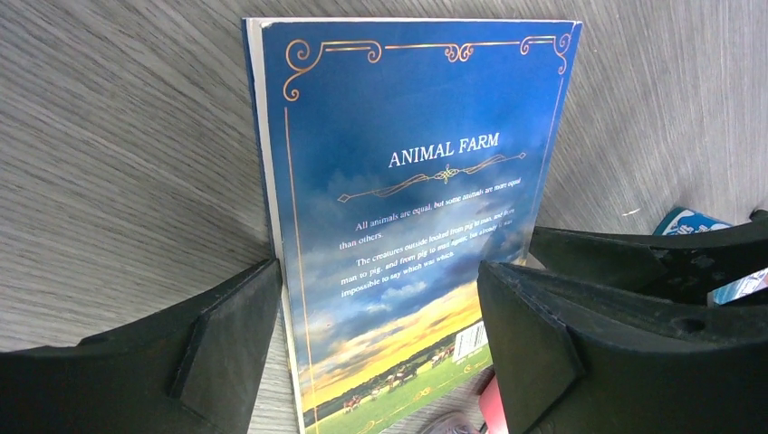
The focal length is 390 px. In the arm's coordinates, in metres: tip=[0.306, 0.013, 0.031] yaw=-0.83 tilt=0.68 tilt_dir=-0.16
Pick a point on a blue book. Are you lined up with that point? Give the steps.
Blue book: pixel (408, 106)
Spot straight below the gripper: (362, 253)
Gap right in the image: about 0.019 m
Gap up in the image: about 0.056 m
Image right, in the arm's axes = (cos(yaw), sin(yaw)) = (cos(-0.83), sin(-0.83)) = (0.675, -0.738)
Image up, in the arm's axes = (-sin(yaw), cos(yaw)) = (0.738, 0.675)
Move = gap right * image right + gap up * image up = 0.019 * (0.675, -0.738) + 0.056 * (0.738, 0.675) = (0.054, 0.024) m
Goal = tip + move = (0.306, 0.013) + (0.054, 0.024) = (0.360, 0.037) m
Length of the move = sqrt(0.054^2 + 0.024^2) = 0.059 m
Lined up (within 0.02 m)? 0.059 >= 0.02, so no
